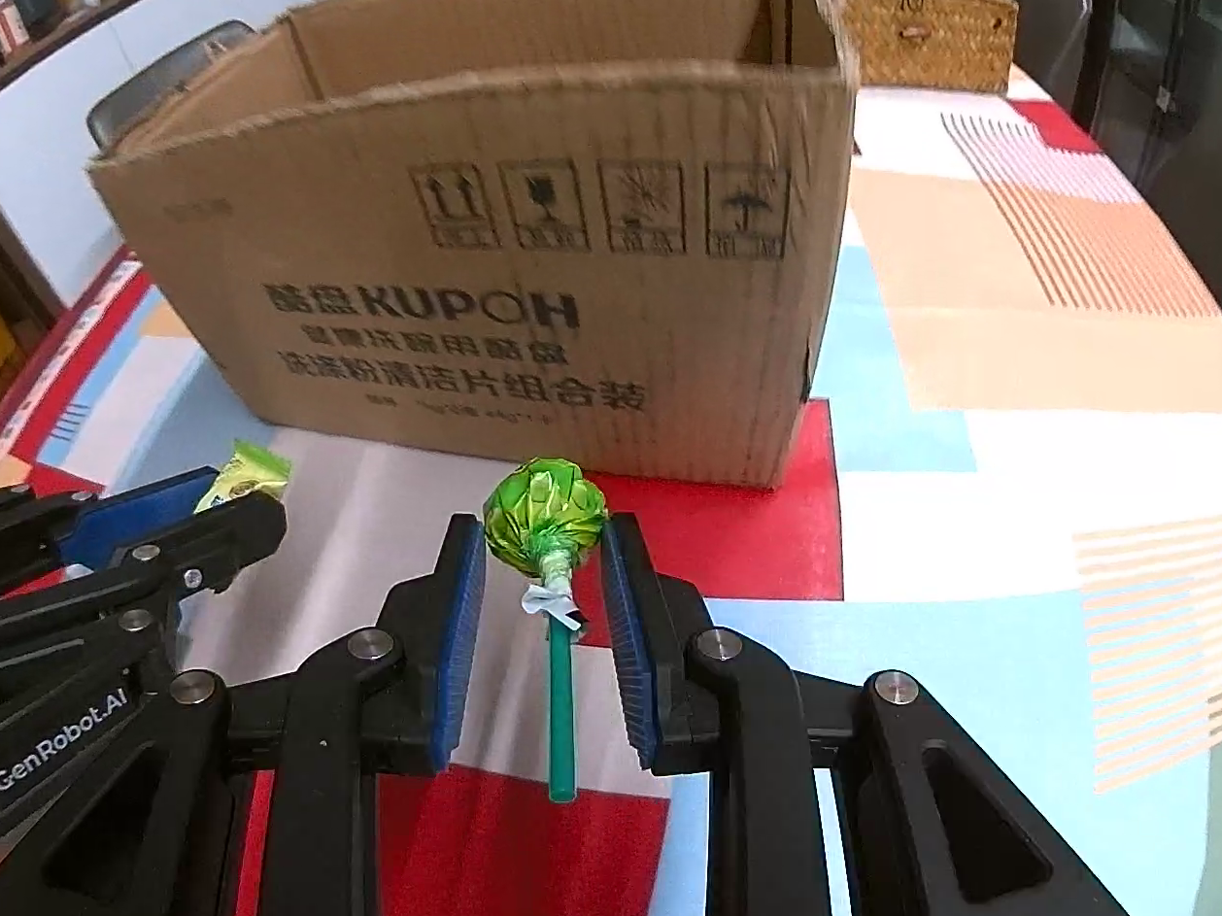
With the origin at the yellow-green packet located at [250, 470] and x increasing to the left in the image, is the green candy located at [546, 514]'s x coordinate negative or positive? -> Negative.
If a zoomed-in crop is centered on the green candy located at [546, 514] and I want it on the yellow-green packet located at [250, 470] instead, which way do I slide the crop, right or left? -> Left.
